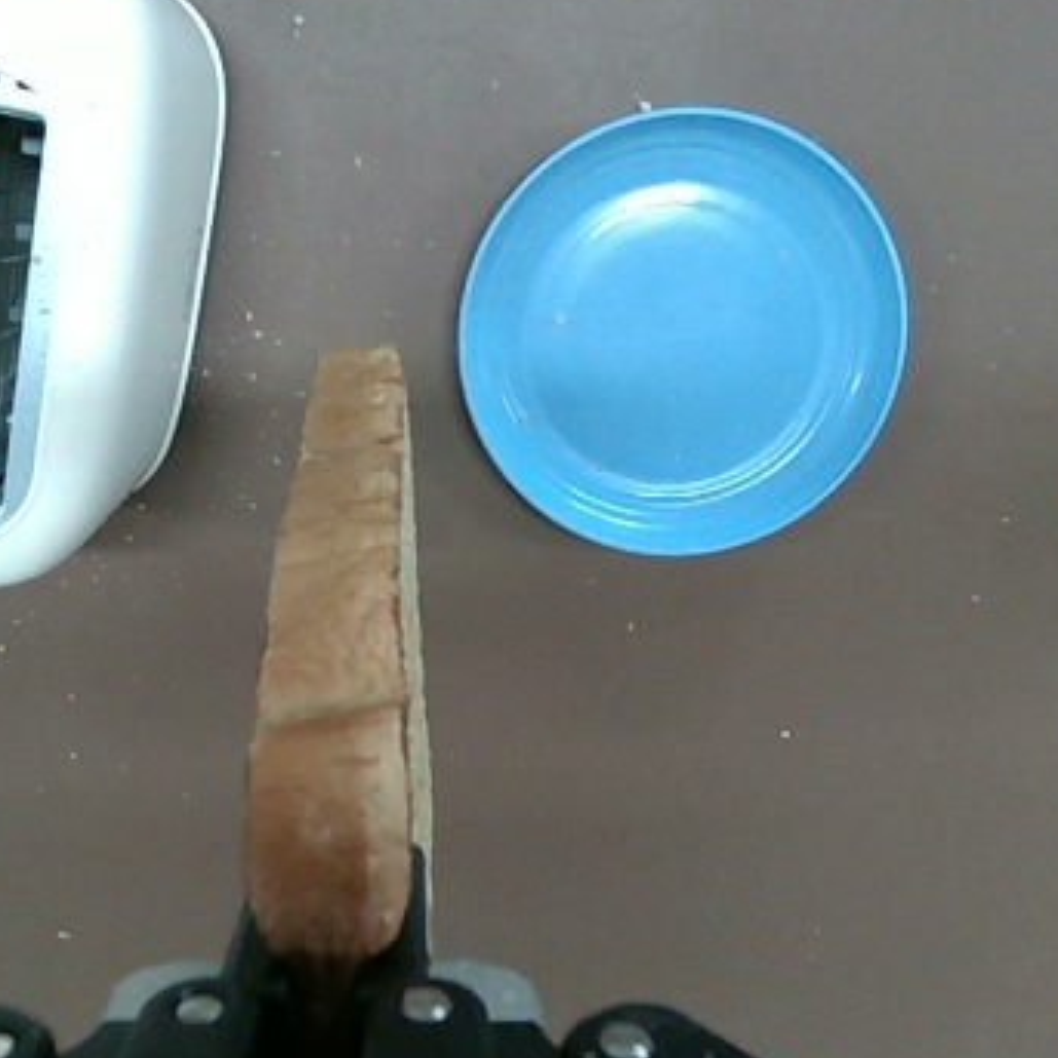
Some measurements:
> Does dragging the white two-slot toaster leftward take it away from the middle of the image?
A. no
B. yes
B
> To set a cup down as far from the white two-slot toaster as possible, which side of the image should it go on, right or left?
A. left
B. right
B
